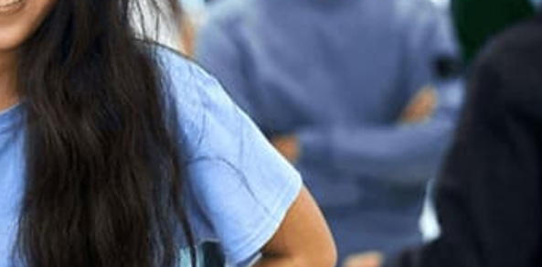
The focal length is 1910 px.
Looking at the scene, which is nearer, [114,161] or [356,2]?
[114,161]

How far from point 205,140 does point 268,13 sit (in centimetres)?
182

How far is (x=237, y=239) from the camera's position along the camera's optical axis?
5.36 ft

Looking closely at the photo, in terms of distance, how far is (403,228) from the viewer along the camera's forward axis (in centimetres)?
338

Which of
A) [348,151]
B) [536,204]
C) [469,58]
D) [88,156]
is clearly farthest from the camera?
[469,58]

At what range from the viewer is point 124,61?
1610 mm

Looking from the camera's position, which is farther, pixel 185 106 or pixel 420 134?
pixel 420 134

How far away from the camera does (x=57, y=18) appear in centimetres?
161

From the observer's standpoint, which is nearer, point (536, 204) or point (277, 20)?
point (536, 204)

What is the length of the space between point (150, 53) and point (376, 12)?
1851 millimetres

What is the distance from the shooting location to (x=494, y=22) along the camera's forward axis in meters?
4.64

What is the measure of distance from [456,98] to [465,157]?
31.3 inches

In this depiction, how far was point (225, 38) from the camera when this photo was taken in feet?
11.0

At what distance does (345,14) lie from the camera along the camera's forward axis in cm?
345

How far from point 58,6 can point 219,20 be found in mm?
1784

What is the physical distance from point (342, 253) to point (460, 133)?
0.73m

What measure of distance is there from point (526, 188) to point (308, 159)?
2.53 feet

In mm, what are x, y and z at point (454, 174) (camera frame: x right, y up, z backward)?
(254, -57, -2666)

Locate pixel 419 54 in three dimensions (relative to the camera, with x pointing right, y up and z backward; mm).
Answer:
(266, 141, -3437)

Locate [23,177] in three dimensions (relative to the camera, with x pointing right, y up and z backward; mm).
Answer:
(-203, -36, -1559)

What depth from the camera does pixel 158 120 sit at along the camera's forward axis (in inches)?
62.7

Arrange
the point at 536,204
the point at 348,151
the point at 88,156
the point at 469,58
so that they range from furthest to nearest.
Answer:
1. the point at 469,58
2. the point at 348,151
3. the point at 536,204
4. the point at 88,156

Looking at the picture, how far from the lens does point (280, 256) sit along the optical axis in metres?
1.75
